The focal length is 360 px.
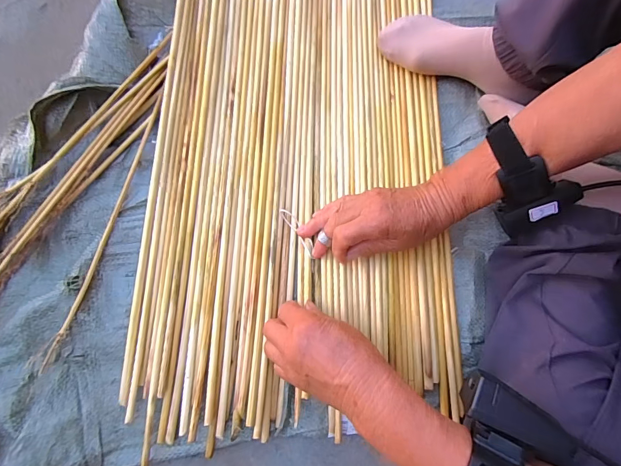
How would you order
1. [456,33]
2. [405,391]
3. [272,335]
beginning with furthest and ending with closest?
[456,33]
[272,335]
[405,391]

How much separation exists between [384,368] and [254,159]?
25.6cm

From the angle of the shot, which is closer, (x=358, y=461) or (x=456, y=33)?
(x=358, y=461)

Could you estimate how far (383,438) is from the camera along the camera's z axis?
264 millimetres

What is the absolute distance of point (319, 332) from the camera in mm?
297

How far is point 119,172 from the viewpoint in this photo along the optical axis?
1.330ft

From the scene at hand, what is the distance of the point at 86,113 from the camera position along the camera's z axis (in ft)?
1.35

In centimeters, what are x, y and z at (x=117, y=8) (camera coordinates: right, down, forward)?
(-21.2, -24.8, 39.5)

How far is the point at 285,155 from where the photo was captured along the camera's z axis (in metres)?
0.41

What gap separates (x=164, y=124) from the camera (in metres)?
0.39

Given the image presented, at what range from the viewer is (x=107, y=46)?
399 millimetres

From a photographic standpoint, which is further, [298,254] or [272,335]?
[298,254]

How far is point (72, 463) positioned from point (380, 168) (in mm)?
420

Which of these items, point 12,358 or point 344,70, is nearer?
point 12,358

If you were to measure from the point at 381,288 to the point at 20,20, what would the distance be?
0.56 meters

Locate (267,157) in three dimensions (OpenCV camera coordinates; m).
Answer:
(-0.049, -0.087, 0.410)

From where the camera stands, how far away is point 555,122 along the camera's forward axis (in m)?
0.28

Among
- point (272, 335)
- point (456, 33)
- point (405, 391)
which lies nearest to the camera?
point (405, 391)

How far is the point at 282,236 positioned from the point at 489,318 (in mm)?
234

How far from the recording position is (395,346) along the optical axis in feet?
1.20

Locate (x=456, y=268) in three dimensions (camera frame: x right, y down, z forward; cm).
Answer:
(16.0, 3.9, 39.2)

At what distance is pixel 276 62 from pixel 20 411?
45.0cm

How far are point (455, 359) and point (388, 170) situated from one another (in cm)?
21.1
